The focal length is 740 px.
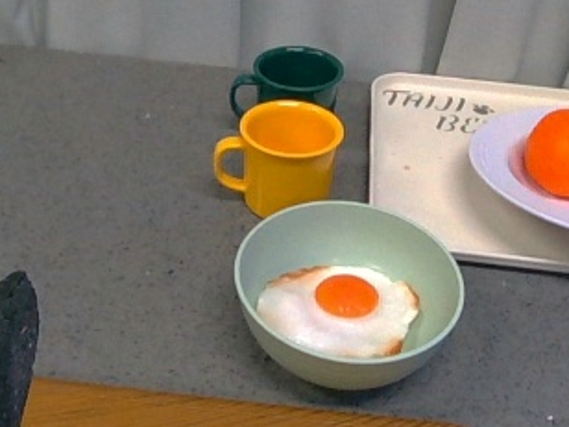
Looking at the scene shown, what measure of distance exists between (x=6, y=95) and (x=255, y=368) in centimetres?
41.1

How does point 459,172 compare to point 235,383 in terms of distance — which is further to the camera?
point 459,172

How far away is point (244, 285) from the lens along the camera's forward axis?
0.431m

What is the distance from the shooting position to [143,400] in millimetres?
410

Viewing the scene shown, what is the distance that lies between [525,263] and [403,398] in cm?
15.9

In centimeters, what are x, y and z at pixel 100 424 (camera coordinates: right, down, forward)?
(-9.7, 11.1, 39.5)

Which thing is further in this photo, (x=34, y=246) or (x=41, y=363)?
(x=34, y=246)

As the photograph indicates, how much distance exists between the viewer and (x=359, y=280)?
47.5 centimetres

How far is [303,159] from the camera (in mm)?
520

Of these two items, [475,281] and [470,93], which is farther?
[470,93]

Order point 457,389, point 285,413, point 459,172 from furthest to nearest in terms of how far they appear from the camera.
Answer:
1. point 459,172
2. point 457,389
3. point 285,413

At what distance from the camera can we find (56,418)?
39.6 cm

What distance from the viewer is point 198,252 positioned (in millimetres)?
528

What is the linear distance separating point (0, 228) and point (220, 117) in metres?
0.231

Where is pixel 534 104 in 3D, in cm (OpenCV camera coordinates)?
(24.8, -10.8, 72.9)

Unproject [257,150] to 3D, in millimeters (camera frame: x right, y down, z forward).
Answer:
(-19, -45, 522)

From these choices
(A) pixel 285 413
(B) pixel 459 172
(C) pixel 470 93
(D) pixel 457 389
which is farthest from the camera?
(C) pixel 470 93

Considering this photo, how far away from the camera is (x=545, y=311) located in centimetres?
50.6

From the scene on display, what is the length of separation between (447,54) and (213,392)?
0.444m

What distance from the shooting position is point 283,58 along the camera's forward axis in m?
0.645

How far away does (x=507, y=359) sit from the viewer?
1.541 feet

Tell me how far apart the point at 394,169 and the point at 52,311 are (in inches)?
11.93

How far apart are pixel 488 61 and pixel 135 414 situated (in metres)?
0.503
